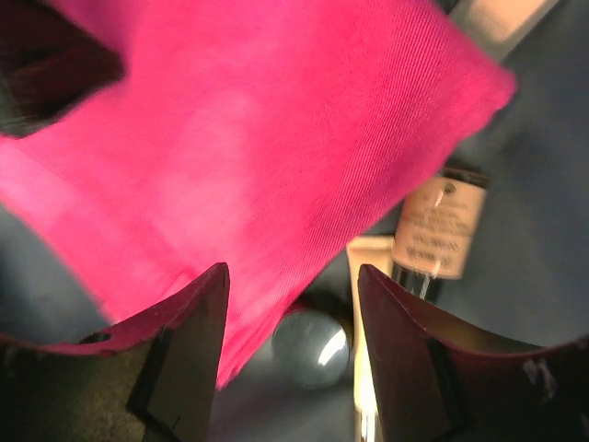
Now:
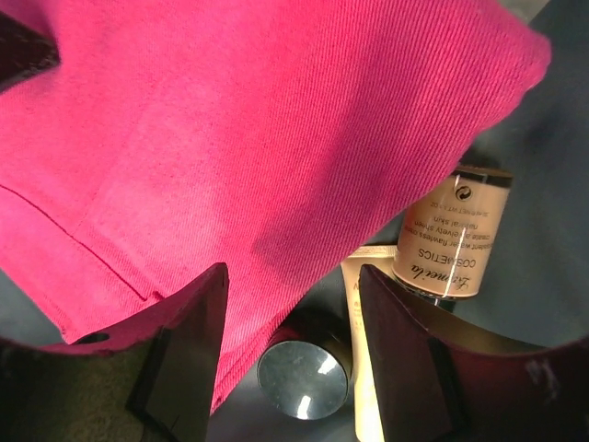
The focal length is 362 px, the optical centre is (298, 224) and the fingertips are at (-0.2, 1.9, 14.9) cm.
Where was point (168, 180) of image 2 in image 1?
[207, 174]
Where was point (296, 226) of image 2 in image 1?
[314, 212]
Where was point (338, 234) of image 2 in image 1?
[348, 219]
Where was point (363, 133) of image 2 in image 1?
[372, 138]
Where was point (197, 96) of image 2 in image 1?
[237, 106]
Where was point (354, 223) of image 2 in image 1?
[363, 208]
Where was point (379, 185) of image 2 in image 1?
[383, 179]
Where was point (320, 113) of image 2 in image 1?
[338, 123]
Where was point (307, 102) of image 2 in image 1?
[328, 114]
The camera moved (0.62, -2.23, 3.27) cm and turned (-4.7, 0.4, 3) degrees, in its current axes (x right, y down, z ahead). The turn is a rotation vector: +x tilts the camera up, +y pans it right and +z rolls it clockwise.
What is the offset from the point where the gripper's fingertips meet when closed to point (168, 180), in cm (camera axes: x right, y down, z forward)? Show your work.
Same point in image 1: (207, 174)
Lens distortion: small
Without the rotation = (207, 174) rotated by (4.7, -0.4, -3) degrees = (200, 148)
Parallax in x = 200 − 168 = 32 px
Pixels from centre = 200 − 298 = -98 px
Depth = (focal length × move right − pixels from centre × move ahead) ÷ parallax = (362 × 0.62 − (-98) × 3.27) ÷ 32 = (224.44 − (-320.46)) ÷ 32 = 544.9 ÷ 32 = 17.0 cm
Right of the camera = (x − centre x) × depth ÷ focal length = (168 − 298) × 17.0 ÷ 362 = -6.1 cm
Down from the camera = (y − centre y) × depth ÷ focal length = (180 − 224) × 17.0 ÷ 362 = -2.1 cm
Offset = (right, down, depth) − fingertips = (-6.1, -2.1, 17.0) − (-0.2, 1.9, 14.9) = (-5.9, -4.0, 2.1) cm
Between the fingers? no
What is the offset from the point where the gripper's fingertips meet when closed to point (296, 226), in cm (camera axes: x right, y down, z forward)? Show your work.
Same point in image 1: (314, 212)
Lens distortion: small
Without the rotation = (314, 212) rotated by (4.7, -0.4, -3) degrees = (310, 181)
Parallax in y = 181 − 226 = -45 px
Pixels from centre = 181 − 224 = -43 px
Depth = (focal length × move down − pixels from centre × move ahead) ÷ parallax = (362 × (-2.23) − (-43) × 3.27) ÷ (-45) = (-807.26 − (-140.61)) ÷ (-45) = -666.65 ÷ (-45) = 14.8 cm
Right of the camera = (x − centre x) × depth ÷ focal length = (296 − 298) × 14.8 ÷ 362 = -0.1 cm
Down from the camera = (y − centre y) × depth ÷ focal length = (226 − 224) × 14.8 ÷ 362 = 0.1 cm
Offset = (right, down, depth) − fingertips = (-0.1, 0.1, 14.8) − (-0.2, 1.9, 14.9) = (0.1, -1.8, -0.1) cm
Between the fingers? maybe
